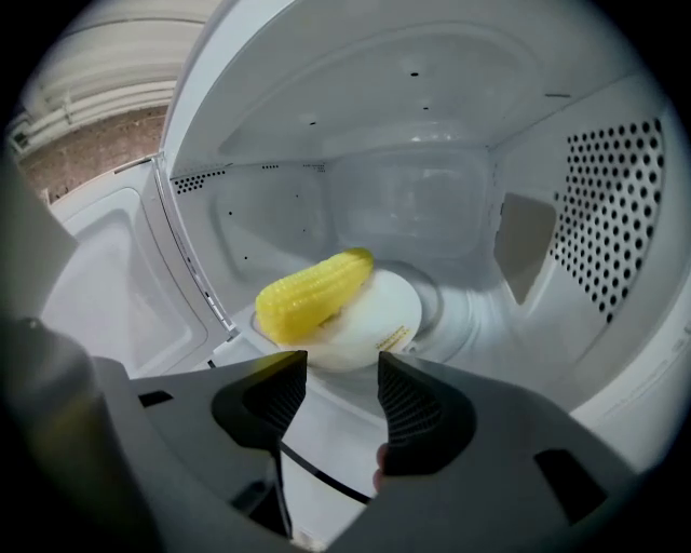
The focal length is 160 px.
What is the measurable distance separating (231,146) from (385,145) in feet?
0.69

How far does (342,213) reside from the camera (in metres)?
0.31

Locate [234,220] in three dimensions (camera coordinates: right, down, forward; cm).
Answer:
(-13.7, -6.6, 17.4)

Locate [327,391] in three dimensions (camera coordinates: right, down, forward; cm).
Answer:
(-1.5, 9.8, 11.9)

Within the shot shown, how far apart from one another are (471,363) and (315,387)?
132 mm

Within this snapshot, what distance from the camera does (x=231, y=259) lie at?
18.0cm

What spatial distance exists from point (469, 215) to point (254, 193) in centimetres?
31.1

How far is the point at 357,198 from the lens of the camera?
287 millimetres

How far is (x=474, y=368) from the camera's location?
0.10 meters

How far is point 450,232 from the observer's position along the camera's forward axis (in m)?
0.23

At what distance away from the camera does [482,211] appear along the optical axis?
190 mm

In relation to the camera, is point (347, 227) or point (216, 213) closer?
point (216, 213)

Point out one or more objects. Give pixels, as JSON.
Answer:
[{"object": "small white plate", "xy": [381, 321]}, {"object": "yellow corn", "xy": [314, 291]}, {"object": "white microwave", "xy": [432, 130]}]

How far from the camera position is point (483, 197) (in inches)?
7.17

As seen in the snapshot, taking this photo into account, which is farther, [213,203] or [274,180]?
[274,180]

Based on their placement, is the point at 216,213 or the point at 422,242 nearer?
the point at 216,213

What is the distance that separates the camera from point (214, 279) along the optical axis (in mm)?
162

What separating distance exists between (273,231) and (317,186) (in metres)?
0.12
